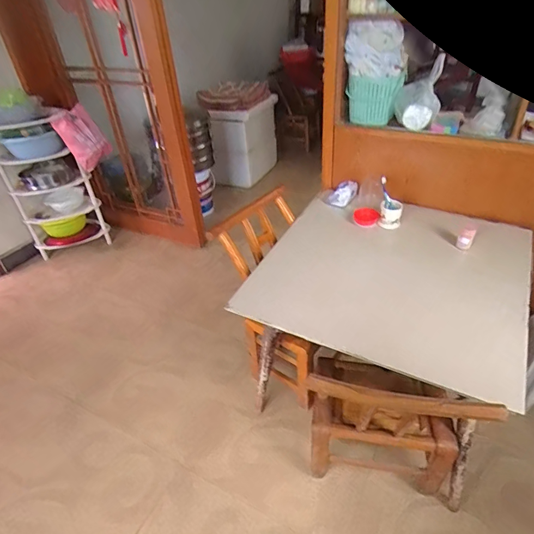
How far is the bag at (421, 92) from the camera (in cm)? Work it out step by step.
Edge pixels: (445, 54), (395, 116)
Actual size ≈ 28.4 cm
Apparent size = √((445 - 395)² + (116 - 54)²) = 80 px
Focal length ≈ 390 px
Distance from the camera = focal length × actual size / apparent size = 390 × 28.4 / 80 = 138.4 cm
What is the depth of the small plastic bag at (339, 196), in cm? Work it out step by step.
Edge pixels: (331, 205), (355, 181)
Actual size ≈ 13.6 cm
Apparent size = √((355 - 331)² + (205 - 181)²) = 34 px
Distance from the camera = focal length × actual size / apparent size = 390 × 13.6 / 34 = 156.0 cm
